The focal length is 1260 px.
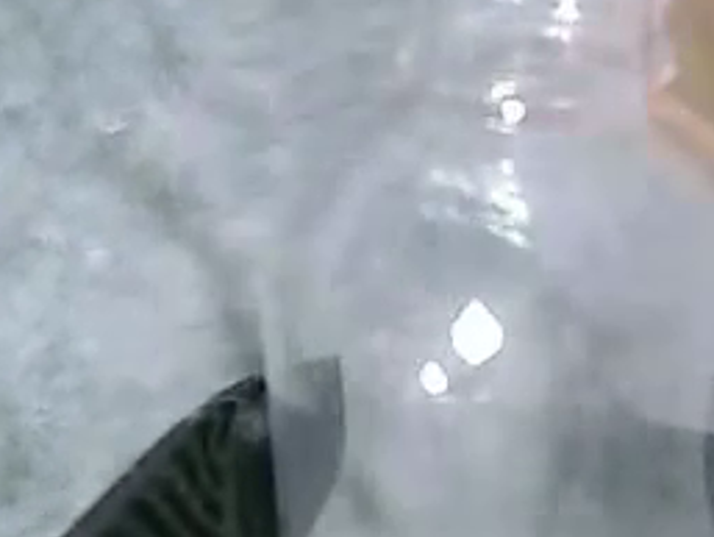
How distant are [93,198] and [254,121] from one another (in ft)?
0.09

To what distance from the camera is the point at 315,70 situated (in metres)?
0.19

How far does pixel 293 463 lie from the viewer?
0.13 metres

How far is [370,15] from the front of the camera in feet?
0.62

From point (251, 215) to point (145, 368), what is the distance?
2.7 cm

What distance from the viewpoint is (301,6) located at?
189mm

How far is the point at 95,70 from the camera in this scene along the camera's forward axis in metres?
0.19

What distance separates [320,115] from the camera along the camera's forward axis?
0.622 ft

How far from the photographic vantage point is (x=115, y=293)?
190mm

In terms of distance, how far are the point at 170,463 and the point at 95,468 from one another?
7.7 cm

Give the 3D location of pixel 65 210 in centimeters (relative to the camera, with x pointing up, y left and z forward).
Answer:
(0.9, 4.2, 19.0)

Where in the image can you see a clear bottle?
(515, 318)

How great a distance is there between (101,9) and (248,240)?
0.131 feet

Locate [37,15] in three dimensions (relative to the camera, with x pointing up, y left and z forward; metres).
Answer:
(0.037, 0.046, 0.189)

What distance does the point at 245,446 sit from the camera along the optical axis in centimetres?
12.3
